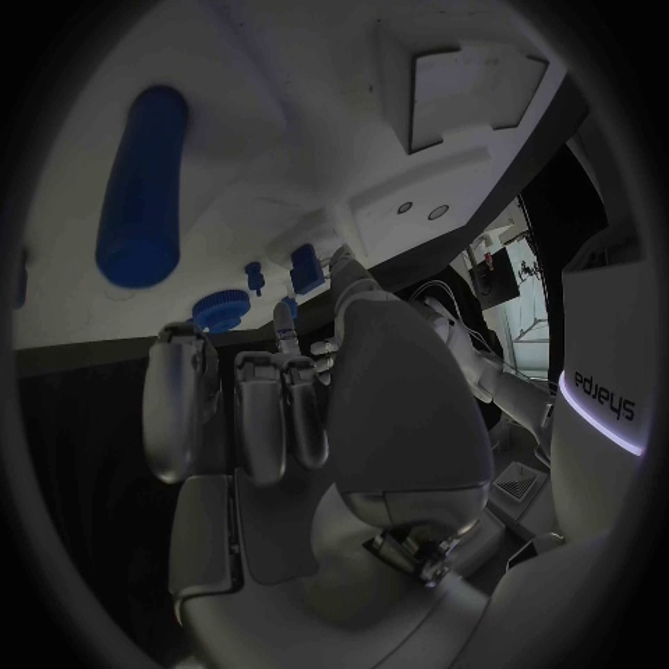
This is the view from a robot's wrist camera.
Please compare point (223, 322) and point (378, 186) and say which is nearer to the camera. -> point (378, 186)
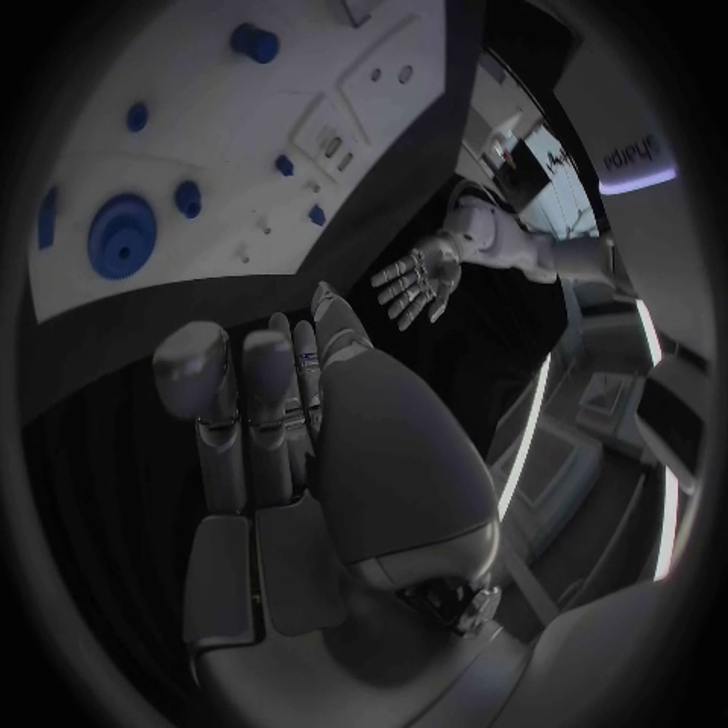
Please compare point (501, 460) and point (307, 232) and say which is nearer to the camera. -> point (307, 232)
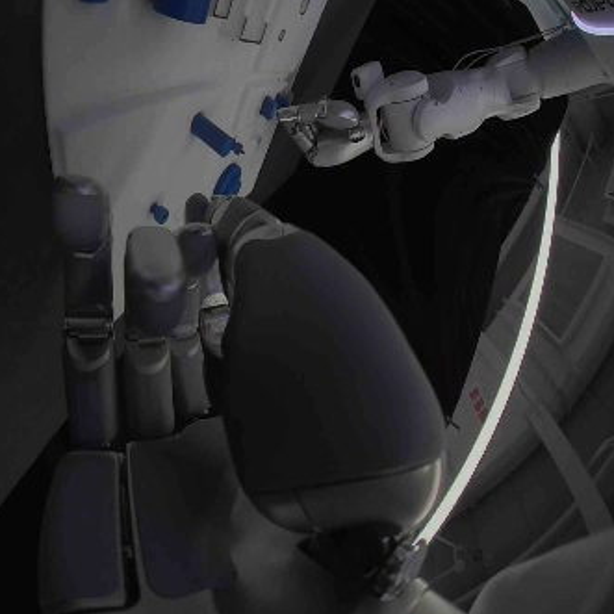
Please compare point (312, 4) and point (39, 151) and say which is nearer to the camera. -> point (39, 151)
